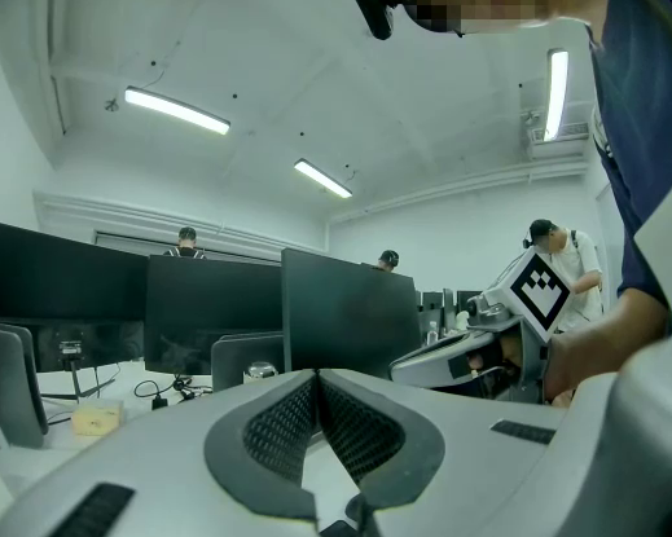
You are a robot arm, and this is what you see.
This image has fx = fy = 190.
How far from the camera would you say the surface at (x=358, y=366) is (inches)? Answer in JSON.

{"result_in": 14.1}

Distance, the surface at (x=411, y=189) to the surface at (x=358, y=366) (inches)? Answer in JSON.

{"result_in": 154.2}

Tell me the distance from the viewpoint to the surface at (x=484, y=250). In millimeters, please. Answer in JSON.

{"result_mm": 2794}

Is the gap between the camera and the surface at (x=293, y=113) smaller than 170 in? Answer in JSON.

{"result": true}

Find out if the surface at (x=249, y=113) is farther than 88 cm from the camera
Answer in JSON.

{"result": true}

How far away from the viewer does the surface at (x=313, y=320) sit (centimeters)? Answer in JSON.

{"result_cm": 30.7}

